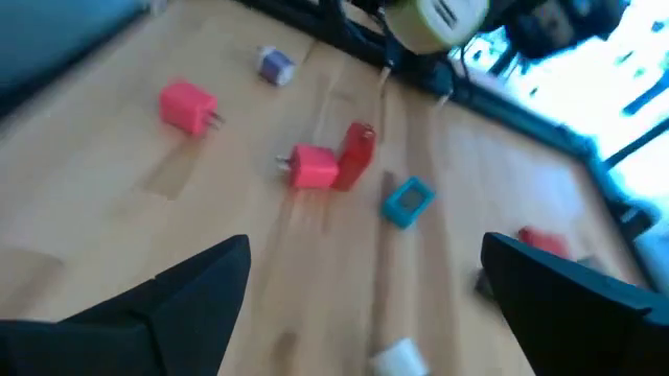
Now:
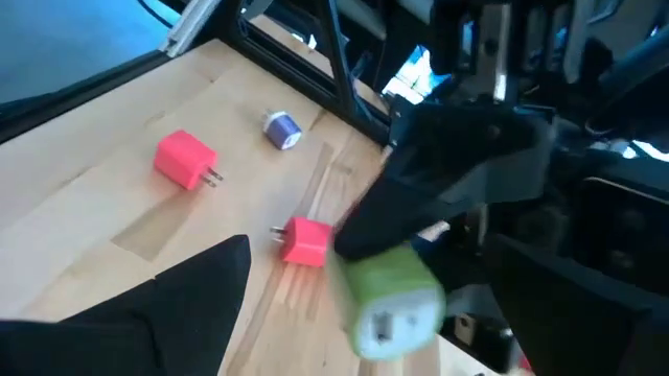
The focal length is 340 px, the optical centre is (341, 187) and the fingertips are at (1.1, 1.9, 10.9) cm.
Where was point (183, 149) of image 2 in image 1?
[183, 98]
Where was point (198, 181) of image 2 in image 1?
[201, 125]
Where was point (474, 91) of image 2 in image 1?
out of view
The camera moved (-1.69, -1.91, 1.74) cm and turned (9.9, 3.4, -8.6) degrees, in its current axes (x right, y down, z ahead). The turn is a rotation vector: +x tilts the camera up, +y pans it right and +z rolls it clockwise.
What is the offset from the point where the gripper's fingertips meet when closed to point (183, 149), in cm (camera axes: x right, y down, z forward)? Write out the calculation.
In image 1: (183, 98)
Lens distortion: small, but the shift is too small to rely on once the turn is undone
Estimated depth ≈ 28.3 cm
Right of the camera ≈ -13.3 cm
Down from the camera ≈ -3.2 cm
Offset = (right, down, depth) − fingertips = (-13.3, -3.2, 28.3) − (1.1, 1.9, 10.9) = (-14.4, -5.1, 17.4) cm
If I closed now, would that point be between the fingertips? no
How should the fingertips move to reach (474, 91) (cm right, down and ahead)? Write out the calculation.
In image 1: out of view, so can't triangulate
Estimated depth ≈ 14.6 cm
Right of the camera = (x − centre x) × depth ÷ focal length = (474 − 341) × 14.6 ÷ 340 = 5.7 cm
Down from the camera = (y − centre y) × depth ÷ focal length = (91 − 187) × 14.6 ÷ 340 = -4.1 cm
Offset = (right, down, depth) − fingertips = (5.7, -4.1, 14.6) − (1.1, 1.9, 10.9) = (4.6, -6.0, 3.7) cm
If I closed now, would that point be between the fingertips? no
